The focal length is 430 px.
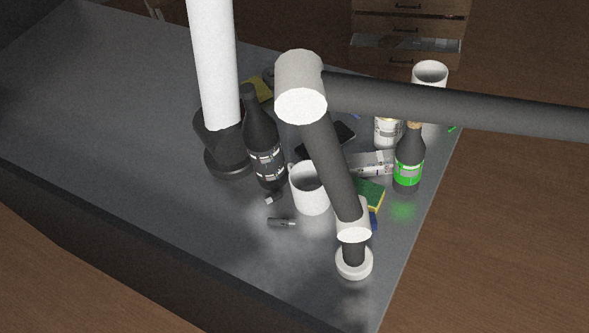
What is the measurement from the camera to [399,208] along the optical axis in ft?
3.17

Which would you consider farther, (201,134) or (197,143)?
(197,143)

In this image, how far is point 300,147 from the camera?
1.09 m

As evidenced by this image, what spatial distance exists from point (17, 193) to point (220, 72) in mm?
792

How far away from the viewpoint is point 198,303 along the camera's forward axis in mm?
1150

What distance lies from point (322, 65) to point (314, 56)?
0.73 inches

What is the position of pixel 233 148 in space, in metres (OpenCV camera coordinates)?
(-0.140, -0.040, 0.991)

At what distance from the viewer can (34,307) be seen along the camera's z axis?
1888 mm

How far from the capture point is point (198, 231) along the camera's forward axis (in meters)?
1.00

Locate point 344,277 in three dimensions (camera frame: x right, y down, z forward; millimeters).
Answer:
(102, 225, 880)

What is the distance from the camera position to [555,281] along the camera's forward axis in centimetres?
167.5

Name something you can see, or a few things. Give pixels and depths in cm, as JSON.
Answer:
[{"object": "bottle", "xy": [409, 160], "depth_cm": 87.5}, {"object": "plug", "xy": [274, 197], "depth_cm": 100.7}, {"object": "mug", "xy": [307, 182], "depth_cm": 101.9}]

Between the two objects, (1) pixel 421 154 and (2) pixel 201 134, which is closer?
(1) pixel 421 154

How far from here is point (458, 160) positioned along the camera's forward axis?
6.732 feet

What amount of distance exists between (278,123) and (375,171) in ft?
0.99

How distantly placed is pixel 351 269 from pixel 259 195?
0.29 m

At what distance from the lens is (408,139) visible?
0.85m
